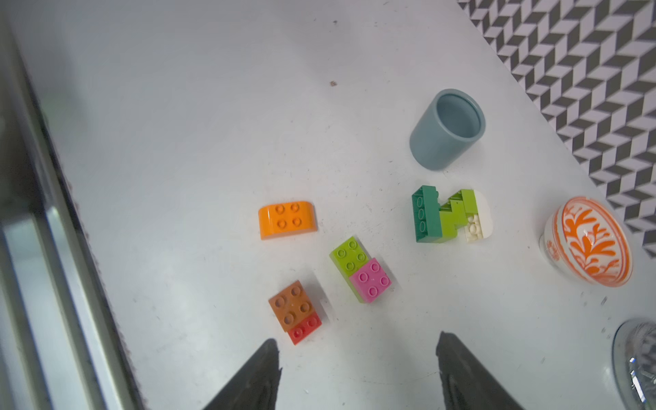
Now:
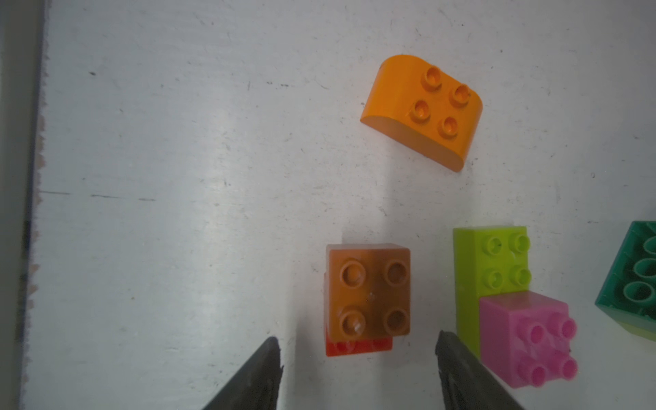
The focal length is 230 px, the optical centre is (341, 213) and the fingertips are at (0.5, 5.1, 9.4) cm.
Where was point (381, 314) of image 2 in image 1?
[297, 309]
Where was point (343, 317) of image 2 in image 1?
[284, 320]
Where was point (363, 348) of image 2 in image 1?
[307, 329]
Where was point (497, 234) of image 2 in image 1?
[340, 247]
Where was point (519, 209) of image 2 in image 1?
[355, 226]
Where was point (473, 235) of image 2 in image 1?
[332, 253]
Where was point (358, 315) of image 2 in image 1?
[292, 316]
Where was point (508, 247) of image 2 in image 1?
[349, 249]
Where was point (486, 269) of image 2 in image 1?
[344, 264]
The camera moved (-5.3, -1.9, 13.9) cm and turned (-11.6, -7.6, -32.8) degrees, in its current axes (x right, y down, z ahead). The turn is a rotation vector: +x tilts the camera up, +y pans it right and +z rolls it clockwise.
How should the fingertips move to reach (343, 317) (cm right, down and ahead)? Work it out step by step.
In image 1: (284, 320)
Lens distortion: small
Without the rotation = (284, 320) rotated by (11.6, 7.6, 32.8) degrees = (284, 233)
Disparity in y = 233 − 317 = -84 px
Pixels from centre = 233 − 213 = 20 px
Depth = (focal length × move down − pixels from centre × move ahead) / disparity = (230 × (-1.9) − 20 × 13.9) / (-84) = (-437 − 278) / (-84) = -715 / (-84) = 8.5 cm
Right of the camera ≈ 0.1 cm
Down from the camera ≈ 3.6 cm
From the fingertips = (right, down, depth) − fingertips = (0.1, 3.6, 8.5) − (0.5, 5.1, 9.4) = (-0.4, -1.5, -0.9) cm
If I closed now, would that point be between the fingertips? maybe
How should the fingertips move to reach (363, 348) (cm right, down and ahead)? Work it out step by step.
In image 1: (307, 329)
Lens distortion: small
Without the rotation = (307, 329) rotated by (11.6, 7.6, 32.8) degrees = (298, 251)
Disparity in y = 251 − 348 = -97 px
Pixels from centre = 251 − 213 = 38 px
Depth = (focal length × move down − pixels from centre × move ahead) / disparity = (230 × (-1.9) − 38 × 13.9) / (-97) = (-437 − 528.2) / (-97) = -965.2 / (-97) = 10.0 cm
Right of the camera ≈ 1.0 cm
Down from the camera ≈ 5.5 cm
From the fingertips = (right, down, depth) − fingertips = (1.0, 5.5, 10.0) − (0.5, 5.1, 9.4) = (0.5, 0.4, 0.6) cm
If I closed now, would that point be between the fingertips? yes
